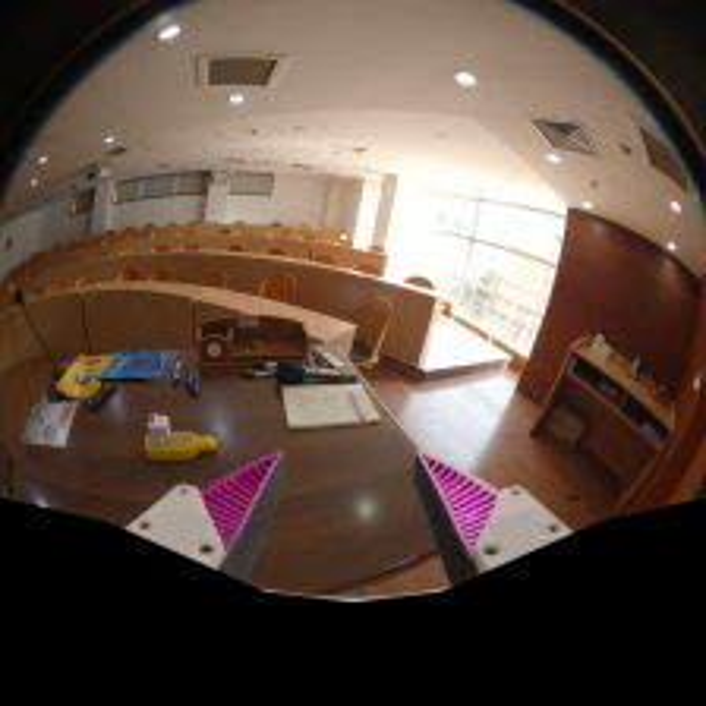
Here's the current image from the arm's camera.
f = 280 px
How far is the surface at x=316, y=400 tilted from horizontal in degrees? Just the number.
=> 1
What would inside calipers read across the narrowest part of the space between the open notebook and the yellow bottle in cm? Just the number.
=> 20.1
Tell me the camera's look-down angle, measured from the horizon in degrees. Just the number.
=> 26
